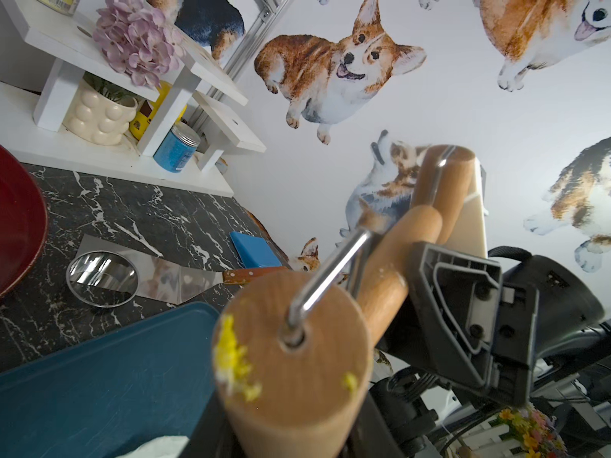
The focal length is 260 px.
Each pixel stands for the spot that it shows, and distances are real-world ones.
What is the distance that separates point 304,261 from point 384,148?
14.06 inches

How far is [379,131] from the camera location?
0.651 m

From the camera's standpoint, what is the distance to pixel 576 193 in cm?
55.6

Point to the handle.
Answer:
(398, 253)

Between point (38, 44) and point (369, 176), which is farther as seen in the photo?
point (369, 176)

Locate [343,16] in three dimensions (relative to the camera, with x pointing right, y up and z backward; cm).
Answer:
(9.5, 49.9, -63.8)

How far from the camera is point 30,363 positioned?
0.204 meters

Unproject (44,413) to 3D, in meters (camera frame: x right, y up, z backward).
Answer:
(-0.211, -0.140, -0.199)

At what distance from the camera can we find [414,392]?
15.79 inches

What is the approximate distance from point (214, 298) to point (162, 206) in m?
0.196

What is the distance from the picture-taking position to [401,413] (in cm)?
39.1

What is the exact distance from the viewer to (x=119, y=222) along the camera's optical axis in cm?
37.6

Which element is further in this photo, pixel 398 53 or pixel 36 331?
pixel 398 53

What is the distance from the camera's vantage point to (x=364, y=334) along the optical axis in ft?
0.209

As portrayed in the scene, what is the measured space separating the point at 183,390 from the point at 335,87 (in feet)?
2.217

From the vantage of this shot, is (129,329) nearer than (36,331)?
No

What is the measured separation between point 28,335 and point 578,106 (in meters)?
0.921

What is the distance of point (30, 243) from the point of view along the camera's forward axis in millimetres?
261
